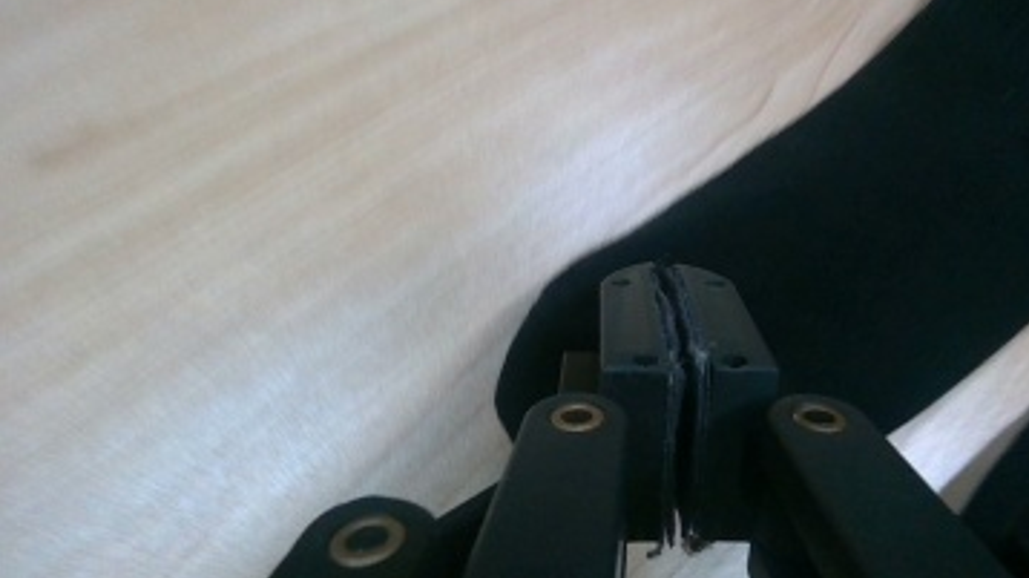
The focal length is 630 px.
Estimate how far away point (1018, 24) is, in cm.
18.9
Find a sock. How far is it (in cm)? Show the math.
Pixel: (970, 182)
Endpoints: (805, 119), (975, 366)
Span in the image = √((975 − 805)² + (366 − 119)²) = 300 px
Real span ≈ 7.4 cm
Distance = focal length × real span / span in the image = 630 × 7.4 / 300 = 15.5 cm
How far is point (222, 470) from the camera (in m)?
0.118
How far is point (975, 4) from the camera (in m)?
0.191
